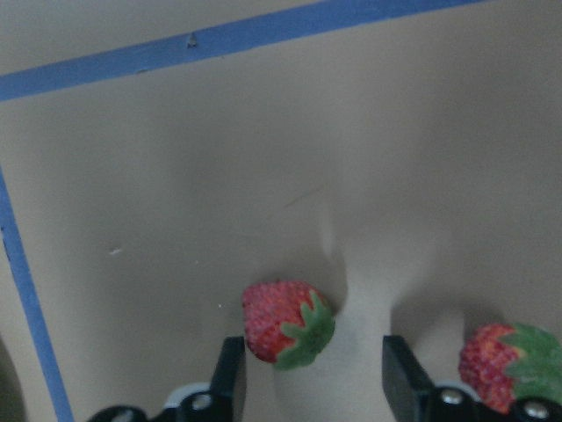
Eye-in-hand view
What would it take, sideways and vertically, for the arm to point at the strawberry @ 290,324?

For a straight-on approach to the strawberry @ 290,324, shift the end effector 0.9 centimetres left and 2.3 centimetres up.

